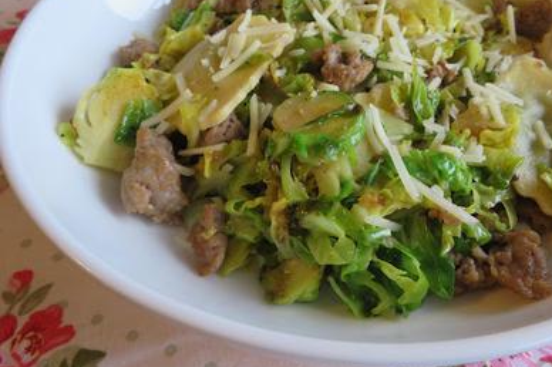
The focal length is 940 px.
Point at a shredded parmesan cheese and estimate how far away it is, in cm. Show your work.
Location: (393, 154)
Edges: (370, 105), (417, 199)
Apparent size = √((417 - 370)² + (199 - 105)²) = 105 px
Real size ≈ 2.8 cm
Depth = focal length · real size / apparent size = 940 · 2.8 / 105 = 25.1 cm
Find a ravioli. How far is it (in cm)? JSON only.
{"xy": [547, 110], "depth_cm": 28.6}
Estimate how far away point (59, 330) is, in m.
0.257
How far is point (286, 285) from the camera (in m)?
0.248
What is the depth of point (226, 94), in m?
0.272
